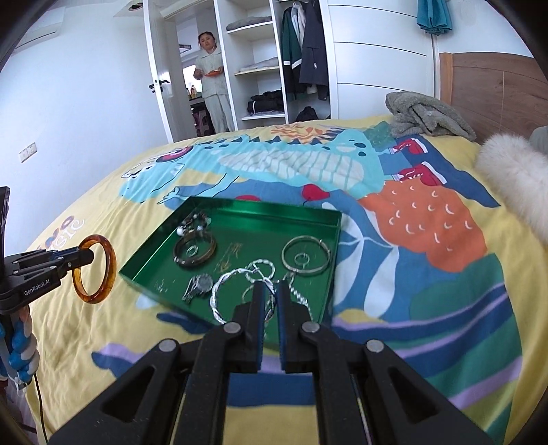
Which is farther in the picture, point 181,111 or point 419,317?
point 181,111

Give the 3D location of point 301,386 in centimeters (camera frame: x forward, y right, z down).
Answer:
(16.4, 3.0, 15.4)

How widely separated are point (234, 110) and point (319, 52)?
75.0 centimetres

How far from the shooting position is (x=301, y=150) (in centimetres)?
60.9

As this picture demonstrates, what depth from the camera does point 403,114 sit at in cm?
50.7

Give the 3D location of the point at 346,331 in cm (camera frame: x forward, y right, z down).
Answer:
(19.3, 7.9, 10.7)

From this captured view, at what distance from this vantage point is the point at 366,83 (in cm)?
99.1

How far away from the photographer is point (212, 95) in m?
1.965

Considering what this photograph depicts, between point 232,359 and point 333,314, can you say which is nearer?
point 232,359

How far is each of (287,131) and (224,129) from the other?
5.899ft

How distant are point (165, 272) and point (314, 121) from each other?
1.020 metres

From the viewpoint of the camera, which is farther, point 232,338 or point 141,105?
point 141,105

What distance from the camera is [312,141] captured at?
0.686 m

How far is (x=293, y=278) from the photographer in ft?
0.880

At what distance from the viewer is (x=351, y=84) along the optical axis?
102.9 centimetres

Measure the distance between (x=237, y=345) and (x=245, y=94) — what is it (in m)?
1.795

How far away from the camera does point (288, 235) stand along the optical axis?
1.096 ft

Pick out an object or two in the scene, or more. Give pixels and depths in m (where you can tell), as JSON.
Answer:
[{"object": "small watch", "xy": [199, 283], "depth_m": 0.260}, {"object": "twisted silver hoop", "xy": [220, 294]}]
